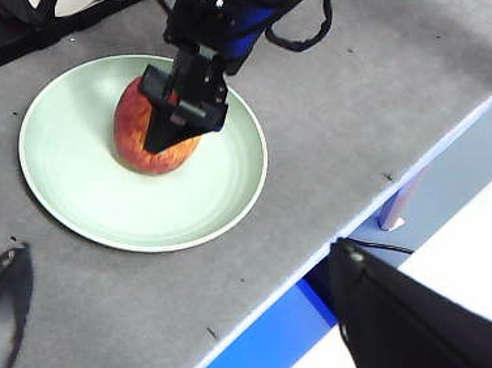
From the hand's current position, the apple near 133,125 is to the left.
In the pointing direction, the distance still to close between the jaws and the apple near 133,125 is 30.3 centimetres.
